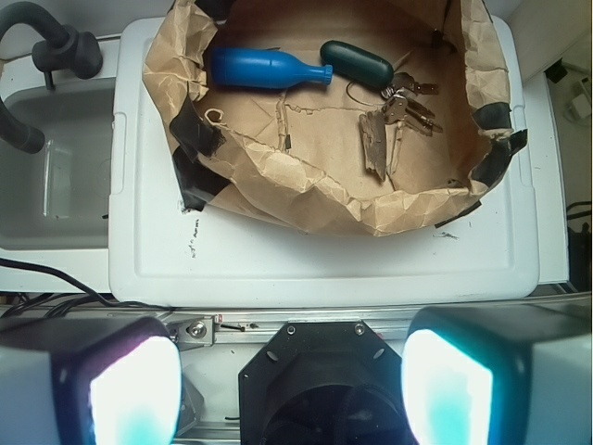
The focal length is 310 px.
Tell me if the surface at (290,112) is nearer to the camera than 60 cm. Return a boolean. True
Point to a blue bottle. (263,69)
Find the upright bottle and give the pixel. I don't see an upright bottle.
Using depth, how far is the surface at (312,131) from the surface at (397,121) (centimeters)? 8.2 cm
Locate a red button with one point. I can't answer that: there isn't a red button in the photo.
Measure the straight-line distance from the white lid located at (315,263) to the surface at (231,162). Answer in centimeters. 14.0 cm
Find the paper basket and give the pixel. (306,185)
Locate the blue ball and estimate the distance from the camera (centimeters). I don't see a blue ball.
